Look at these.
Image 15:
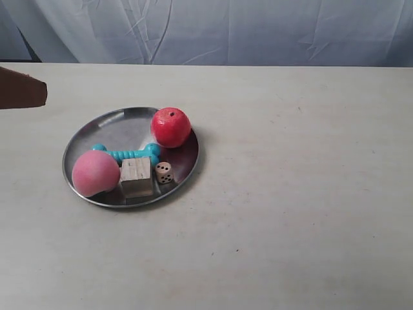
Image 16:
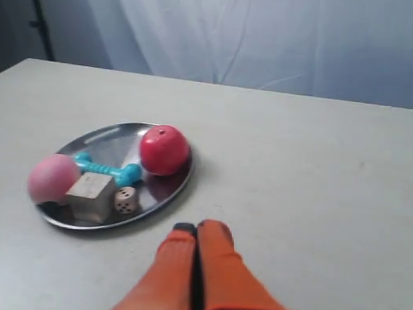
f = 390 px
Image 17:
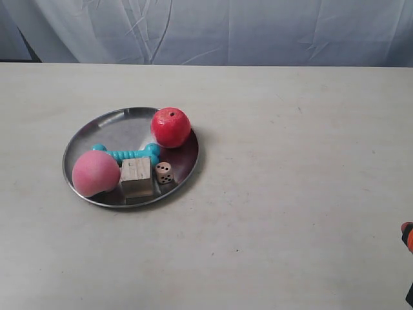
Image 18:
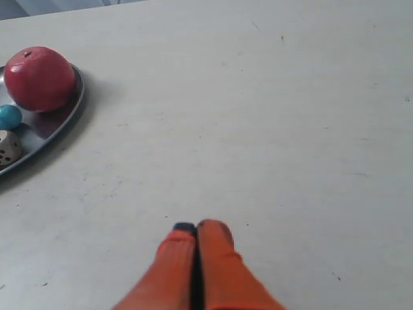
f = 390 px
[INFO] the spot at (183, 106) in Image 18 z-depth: 44 centimetres
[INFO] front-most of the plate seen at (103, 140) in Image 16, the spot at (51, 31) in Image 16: the plate seen at (103, 140) in Image 16
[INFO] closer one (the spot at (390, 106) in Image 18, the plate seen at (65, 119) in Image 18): the spot at (390, 106) in Image 18
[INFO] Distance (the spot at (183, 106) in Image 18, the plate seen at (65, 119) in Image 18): 15 centimetres
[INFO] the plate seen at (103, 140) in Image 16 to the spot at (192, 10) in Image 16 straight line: 43 centimetres
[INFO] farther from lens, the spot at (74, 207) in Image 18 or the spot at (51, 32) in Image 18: the spot at (51, 32) in Image 18
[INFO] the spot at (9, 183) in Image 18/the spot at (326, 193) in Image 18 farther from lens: the spot at (9, 183) in Image 18
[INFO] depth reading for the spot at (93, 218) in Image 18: 35 centimetres
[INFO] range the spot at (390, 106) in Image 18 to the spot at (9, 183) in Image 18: 39 centimetres
